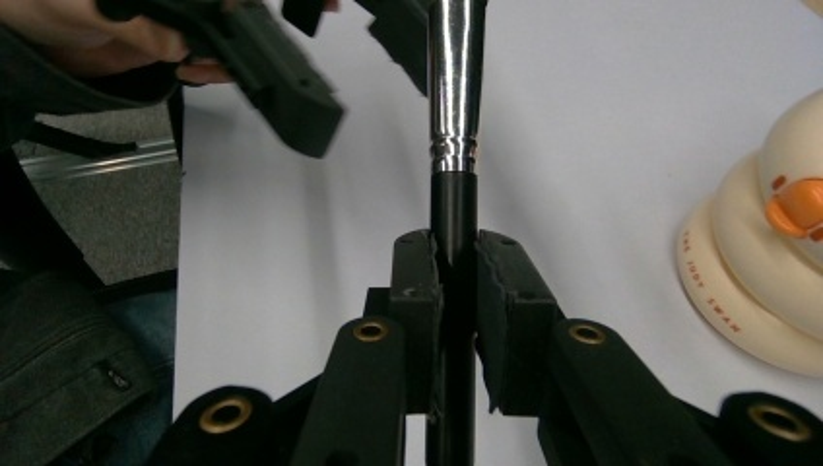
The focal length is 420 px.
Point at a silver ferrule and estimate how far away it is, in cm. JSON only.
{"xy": [459, 22], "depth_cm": 9.1}
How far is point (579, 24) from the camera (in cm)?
34.3
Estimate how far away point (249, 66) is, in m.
0.10
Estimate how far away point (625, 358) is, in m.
0.06
